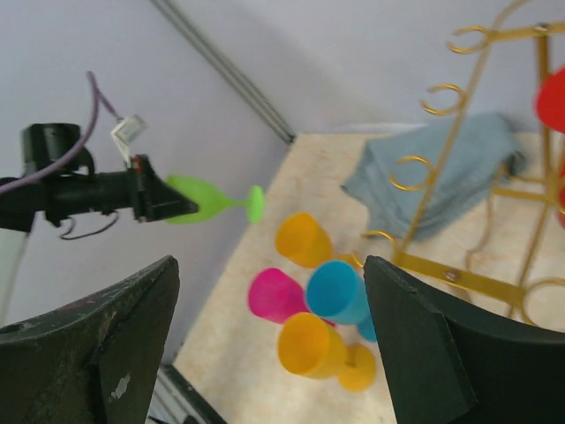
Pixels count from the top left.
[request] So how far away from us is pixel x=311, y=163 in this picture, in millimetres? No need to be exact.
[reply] 903 millimetres
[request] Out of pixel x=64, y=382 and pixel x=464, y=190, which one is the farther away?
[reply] pixel x=464, y=190
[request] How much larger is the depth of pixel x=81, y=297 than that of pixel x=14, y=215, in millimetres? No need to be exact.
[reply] 335 millimetres
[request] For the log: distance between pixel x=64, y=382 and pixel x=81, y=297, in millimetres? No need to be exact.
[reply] 804 millimetres
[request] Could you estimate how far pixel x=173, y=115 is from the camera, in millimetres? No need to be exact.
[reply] 814 millimetres
